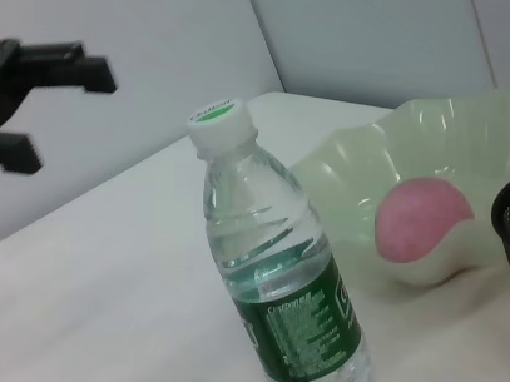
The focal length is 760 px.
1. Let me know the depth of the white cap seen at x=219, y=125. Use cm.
36.1 cm or so.
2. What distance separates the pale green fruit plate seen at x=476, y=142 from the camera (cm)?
About 59.0 cm.
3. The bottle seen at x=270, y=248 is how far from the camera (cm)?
Somewhere near 37.8 cm.
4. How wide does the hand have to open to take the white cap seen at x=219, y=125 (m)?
Close to 0.030 m.
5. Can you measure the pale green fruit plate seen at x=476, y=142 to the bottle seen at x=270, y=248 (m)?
Estimated: 0.268 m.
